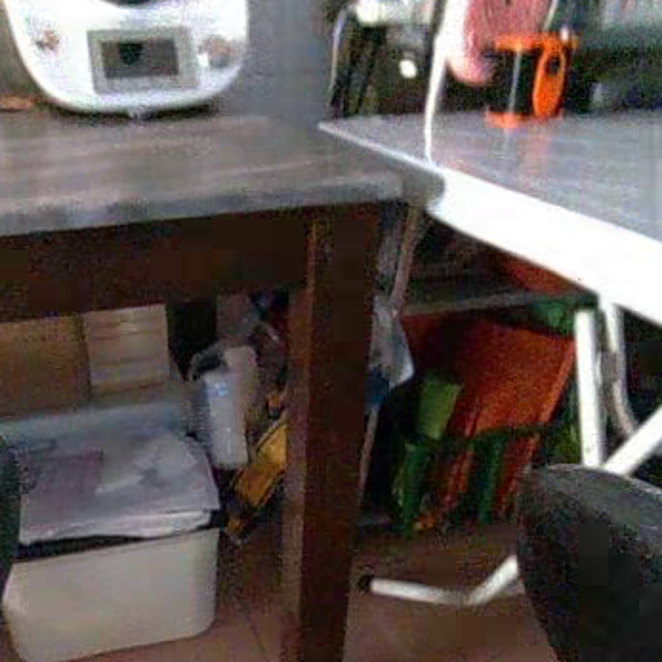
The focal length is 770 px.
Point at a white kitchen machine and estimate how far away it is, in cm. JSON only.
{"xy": [107, 42], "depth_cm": 90.9}
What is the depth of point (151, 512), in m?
1.022
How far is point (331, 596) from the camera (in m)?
0.901
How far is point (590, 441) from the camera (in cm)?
83.7
